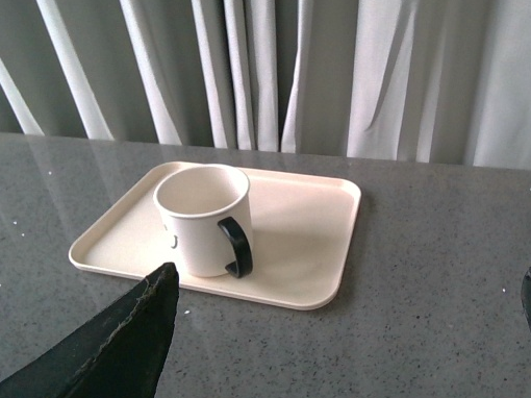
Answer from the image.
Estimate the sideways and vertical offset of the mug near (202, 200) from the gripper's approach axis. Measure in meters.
left 0.135 m and down 0.175 m
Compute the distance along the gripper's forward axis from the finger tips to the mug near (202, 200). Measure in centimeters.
approx. 31.1 cm
